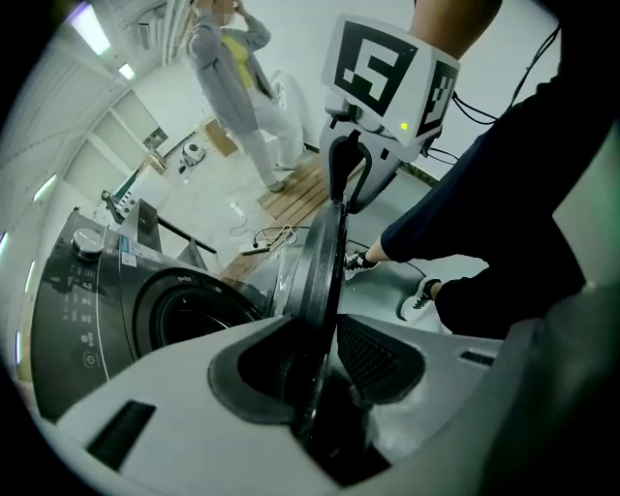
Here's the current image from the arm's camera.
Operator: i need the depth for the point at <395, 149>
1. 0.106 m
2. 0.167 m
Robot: 1
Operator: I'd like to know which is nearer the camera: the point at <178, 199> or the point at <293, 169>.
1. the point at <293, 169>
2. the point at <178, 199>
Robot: 1
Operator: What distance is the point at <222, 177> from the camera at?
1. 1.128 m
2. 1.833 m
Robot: 2
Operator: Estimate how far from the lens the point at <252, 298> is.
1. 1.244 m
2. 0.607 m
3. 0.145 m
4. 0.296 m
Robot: 2
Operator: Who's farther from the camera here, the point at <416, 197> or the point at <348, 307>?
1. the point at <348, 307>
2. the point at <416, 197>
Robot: 2
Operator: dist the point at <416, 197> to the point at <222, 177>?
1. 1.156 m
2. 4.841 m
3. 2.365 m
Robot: 3
